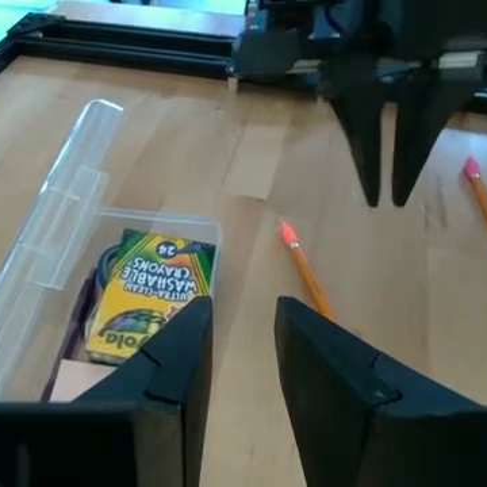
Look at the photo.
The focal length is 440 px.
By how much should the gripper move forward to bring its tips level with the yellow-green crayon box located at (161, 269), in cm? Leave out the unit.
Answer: 19.0
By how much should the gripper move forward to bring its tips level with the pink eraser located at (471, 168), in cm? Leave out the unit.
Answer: 32.3
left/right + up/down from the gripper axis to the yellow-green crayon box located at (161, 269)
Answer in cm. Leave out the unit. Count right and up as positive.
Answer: [-4.0, -6.5]
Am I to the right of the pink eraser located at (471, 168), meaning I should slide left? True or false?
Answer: false
